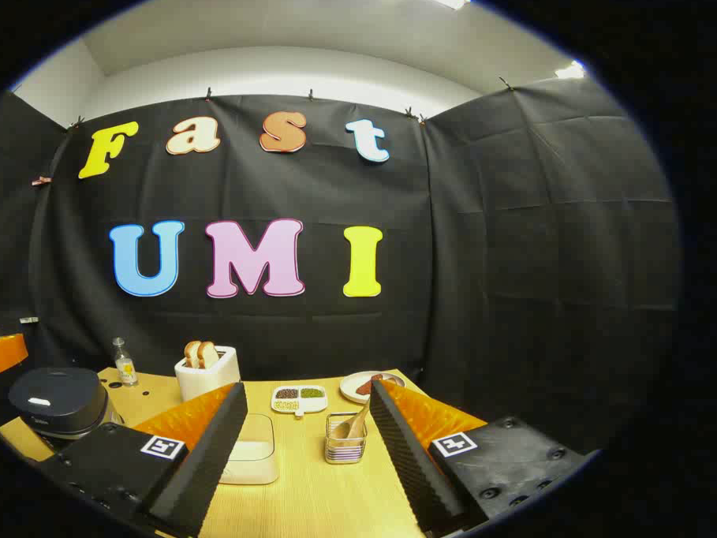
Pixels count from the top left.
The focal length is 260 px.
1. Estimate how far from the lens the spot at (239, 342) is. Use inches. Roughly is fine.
32 in
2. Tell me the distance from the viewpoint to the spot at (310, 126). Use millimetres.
999 mm
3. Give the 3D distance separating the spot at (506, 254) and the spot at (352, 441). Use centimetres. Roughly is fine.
97 cm
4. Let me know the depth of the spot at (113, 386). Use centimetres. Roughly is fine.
43 cm
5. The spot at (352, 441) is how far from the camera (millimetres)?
357 mm
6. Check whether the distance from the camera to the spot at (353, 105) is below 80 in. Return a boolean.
true
